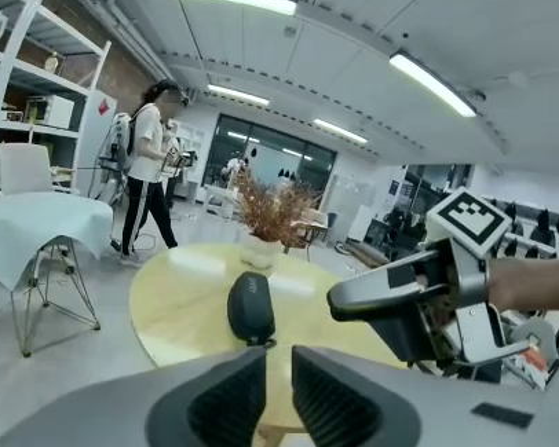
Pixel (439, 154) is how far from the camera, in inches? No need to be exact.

Roughly 149 inches from the viewpoint.

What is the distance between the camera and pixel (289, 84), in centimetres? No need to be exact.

Depth: 343 centimetres.

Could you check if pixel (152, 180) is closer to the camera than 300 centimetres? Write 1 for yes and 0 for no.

1

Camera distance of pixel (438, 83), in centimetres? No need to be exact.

159 centimetres, roughly.

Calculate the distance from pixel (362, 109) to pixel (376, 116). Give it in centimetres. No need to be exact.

They're about 30 centimetres apart.

